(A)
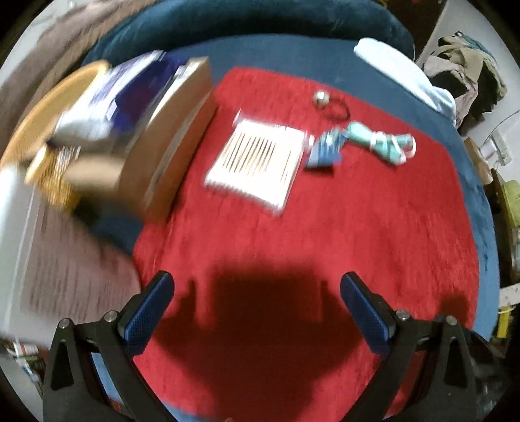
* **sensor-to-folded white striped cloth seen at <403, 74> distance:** 32.8 cm
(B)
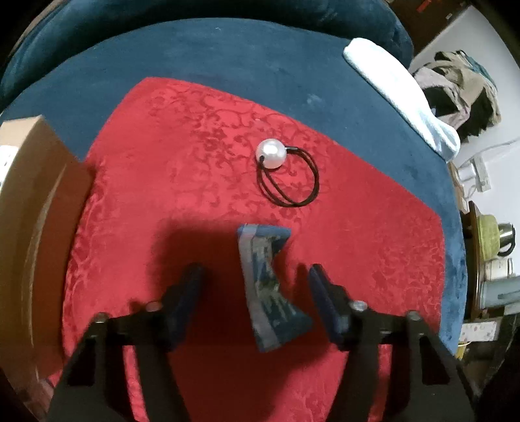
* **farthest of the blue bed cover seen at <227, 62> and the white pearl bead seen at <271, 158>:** the blue bed cover
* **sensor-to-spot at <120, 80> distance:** 15.0 cm
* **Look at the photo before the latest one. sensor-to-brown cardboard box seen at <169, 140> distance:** 14.9 cm
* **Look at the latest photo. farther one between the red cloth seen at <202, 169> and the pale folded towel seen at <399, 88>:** the pale folded towel
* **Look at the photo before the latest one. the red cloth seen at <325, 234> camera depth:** 17.0 cm
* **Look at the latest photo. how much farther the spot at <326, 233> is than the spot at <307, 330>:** 5.2 cm
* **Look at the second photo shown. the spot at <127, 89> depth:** 14.8 cm
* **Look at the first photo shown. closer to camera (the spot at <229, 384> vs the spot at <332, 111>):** the spot at <229, 384>
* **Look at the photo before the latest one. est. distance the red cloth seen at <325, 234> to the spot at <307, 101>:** 19.8 cm
